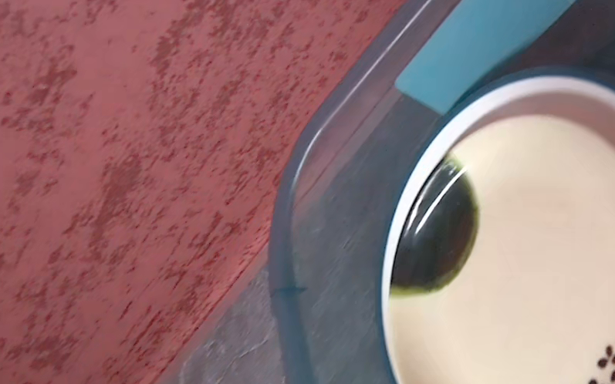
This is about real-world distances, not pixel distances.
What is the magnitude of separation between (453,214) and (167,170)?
0.261 meters

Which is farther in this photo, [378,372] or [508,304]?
[378,372]

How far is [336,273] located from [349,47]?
158mm

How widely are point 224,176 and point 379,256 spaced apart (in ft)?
0.515

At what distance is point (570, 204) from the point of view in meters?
0.210

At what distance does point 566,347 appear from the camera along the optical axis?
0.201 meters

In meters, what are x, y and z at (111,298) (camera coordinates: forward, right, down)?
(0.562, -0.176, 0.099)

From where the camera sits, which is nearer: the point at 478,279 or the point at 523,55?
the point at 478,279

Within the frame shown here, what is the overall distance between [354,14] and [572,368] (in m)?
0.269

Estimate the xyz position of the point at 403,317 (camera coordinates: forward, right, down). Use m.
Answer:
(0.269, 0.051, 0.062)

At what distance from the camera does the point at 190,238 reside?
1.709 feet

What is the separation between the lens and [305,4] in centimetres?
36.7

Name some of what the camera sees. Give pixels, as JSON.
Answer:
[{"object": "plastic bin", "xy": [294, 328]}]

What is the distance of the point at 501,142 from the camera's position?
23.6cm

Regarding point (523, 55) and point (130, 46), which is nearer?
point (523, 55)

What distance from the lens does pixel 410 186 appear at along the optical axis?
282 mm

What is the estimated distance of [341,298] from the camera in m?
0.403

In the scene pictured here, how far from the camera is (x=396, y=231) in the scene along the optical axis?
0.940 feet
